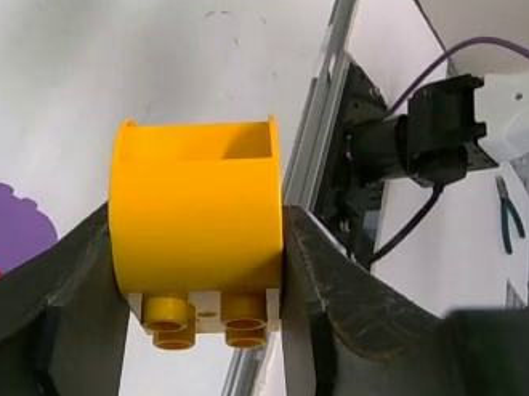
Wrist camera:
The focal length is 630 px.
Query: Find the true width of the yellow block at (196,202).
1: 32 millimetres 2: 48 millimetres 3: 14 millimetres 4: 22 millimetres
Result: 1: 32 millimetres
